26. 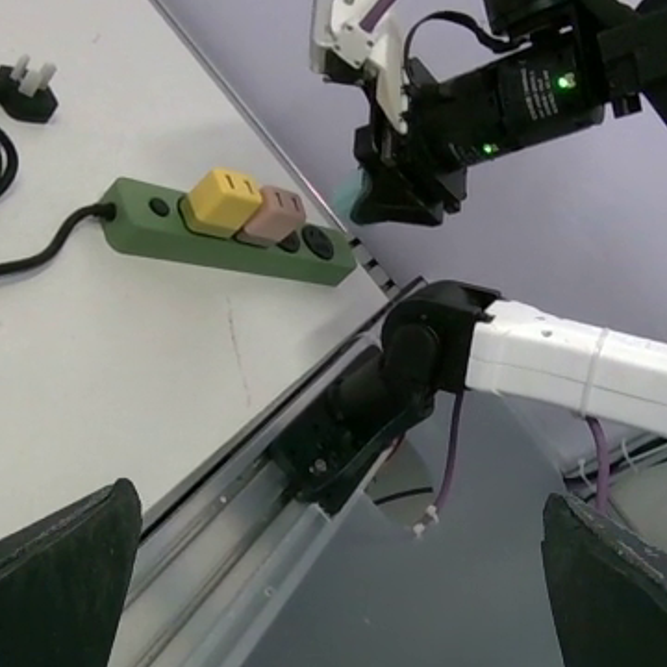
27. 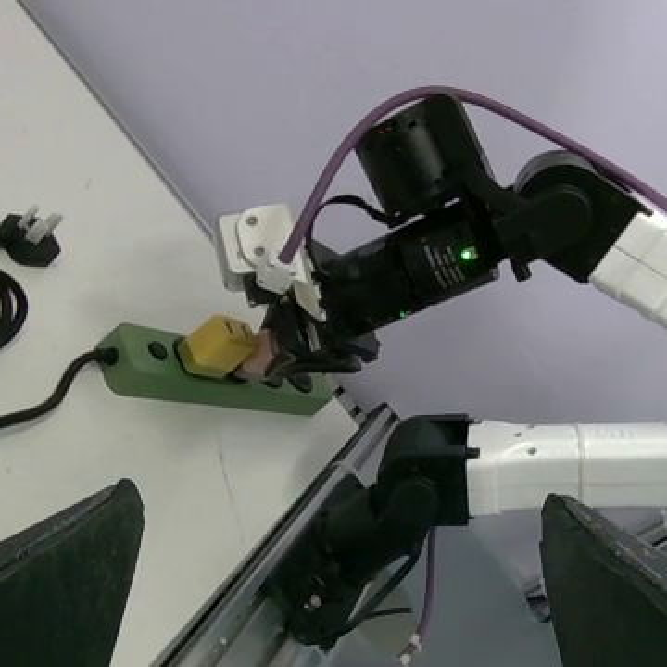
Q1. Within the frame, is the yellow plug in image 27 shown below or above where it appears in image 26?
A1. Below

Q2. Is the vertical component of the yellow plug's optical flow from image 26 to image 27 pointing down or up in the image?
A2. Down

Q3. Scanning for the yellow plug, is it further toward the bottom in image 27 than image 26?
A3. Yes

